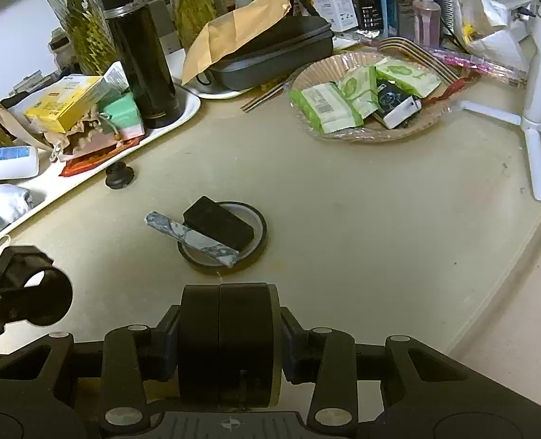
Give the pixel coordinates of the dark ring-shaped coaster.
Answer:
(262,231)

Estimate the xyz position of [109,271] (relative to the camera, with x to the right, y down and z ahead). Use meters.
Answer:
(-0.166, 0.054, 0.342)

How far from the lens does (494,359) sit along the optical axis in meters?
0.231

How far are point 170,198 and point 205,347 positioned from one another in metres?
0.327

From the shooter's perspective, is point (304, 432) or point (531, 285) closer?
point (304, 432)

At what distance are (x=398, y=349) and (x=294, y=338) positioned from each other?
3.0 cm

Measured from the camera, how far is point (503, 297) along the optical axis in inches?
10.41

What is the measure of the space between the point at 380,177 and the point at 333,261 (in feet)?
0.408

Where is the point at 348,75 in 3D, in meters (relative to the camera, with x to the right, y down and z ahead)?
(0.113, -0.202, 0.468)

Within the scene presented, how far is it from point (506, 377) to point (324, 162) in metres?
0.298

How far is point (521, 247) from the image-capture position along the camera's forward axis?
0.962ft

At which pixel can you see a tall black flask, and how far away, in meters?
[141, 56], 0.436 meters

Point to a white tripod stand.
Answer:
(539, 56)

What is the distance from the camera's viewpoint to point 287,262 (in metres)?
0.324

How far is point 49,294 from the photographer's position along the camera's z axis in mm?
167

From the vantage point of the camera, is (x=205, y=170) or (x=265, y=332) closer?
(x=265, y=332)

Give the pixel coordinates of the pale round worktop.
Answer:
(402, 203)

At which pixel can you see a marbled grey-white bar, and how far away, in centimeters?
(192, 238), 32.9 centimeters

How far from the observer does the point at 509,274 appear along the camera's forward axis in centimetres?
27.8

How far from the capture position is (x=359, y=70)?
0.450m

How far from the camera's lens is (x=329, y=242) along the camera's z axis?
33.3 centimetres

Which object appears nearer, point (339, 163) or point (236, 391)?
point (236, 391)
